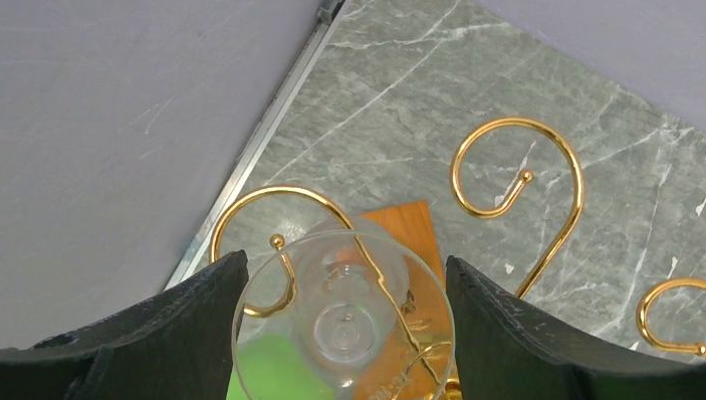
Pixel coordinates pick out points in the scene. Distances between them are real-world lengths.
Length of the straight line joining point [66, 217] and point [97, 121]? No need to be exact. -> 7 cm.
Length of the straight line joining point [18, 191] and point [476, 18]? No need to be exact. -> 50 cm.
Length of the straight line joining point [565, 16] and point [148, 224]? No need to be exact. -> 50 cm.
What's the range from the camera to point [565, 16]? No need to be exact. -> 49 cm.
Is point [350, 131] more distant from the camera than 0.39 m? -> Yes.
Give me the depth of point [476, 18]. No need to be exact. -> 54 cm.
